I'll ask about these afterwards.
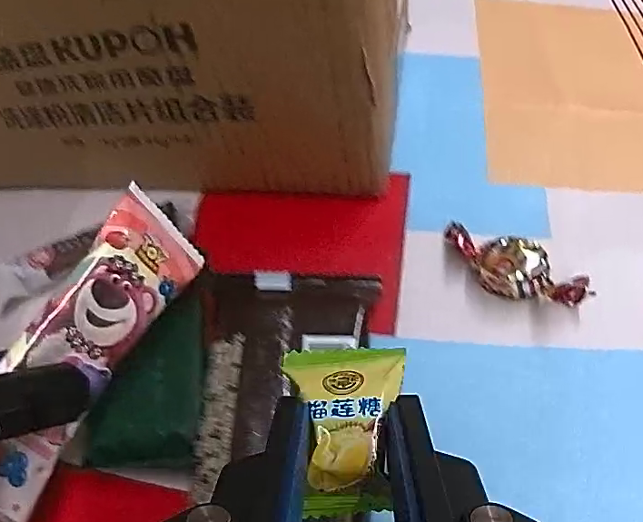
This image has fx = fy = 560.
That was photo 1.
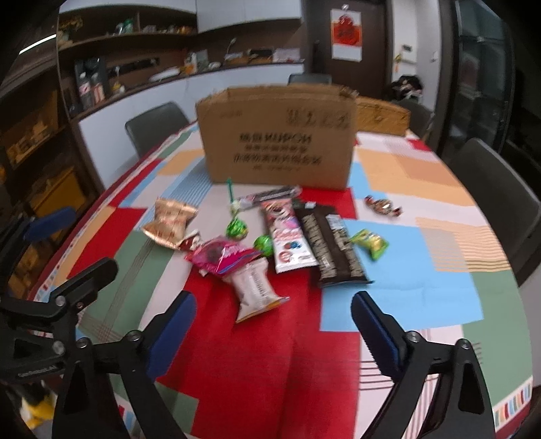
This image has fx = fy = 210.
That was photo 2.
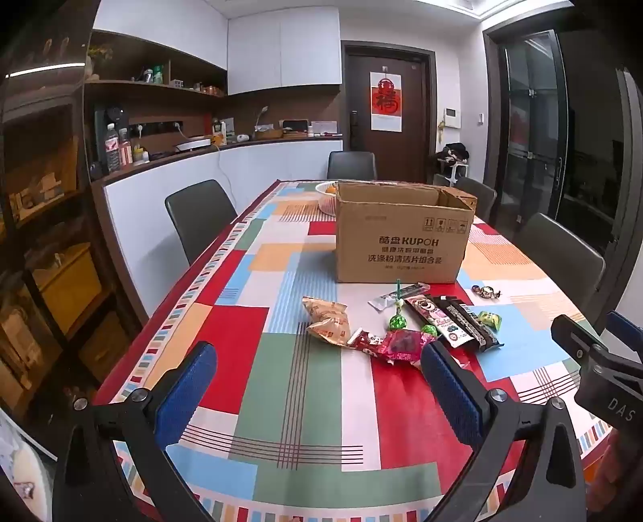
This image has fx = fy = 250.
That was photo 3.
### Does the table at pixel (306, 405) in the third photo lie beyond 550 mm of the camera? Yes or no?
No.

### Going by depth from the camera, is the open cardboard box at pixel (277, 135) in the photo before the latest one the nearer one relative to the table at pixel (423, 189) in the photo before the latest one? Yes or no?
Yes.

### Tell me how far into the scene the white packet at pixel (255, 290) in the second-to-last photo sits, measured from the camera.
Somewhere near 175 mm.

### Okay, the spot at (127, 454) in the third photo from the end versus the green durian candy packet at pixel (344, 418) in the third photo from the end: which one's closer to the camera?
The green durian candy packet at pixel (344, 418) in the third photo from the end is in front.

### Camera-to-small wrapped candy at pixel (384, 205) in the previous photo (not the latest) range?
Looks like 269 mm.

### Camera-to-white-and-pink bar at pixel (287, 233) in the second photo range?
The white-and-pink bar at pixel (287, 233) in the second photo sits about 227 mm away.

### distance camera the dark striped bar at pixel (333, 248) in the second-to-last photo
Roughly 209 mm from the viewpoint.

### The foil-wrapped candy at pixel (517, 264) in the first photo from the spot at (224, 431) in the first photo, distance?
roughly 116 mm

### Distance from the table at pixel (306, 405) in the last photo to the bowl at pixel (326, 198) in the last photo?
Roughly 607 mm.

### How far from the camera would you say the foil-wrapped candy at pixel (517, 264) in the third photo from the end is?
Estimated at 193 mm.

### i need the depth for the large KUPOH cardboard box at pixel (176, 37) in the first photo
Maybe 181 mm.

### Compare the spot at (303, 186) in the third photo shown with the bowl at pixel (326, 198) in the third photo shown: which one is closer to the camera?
The bowl at pixel (326, 198) in the third photo shown is closer to the camera.

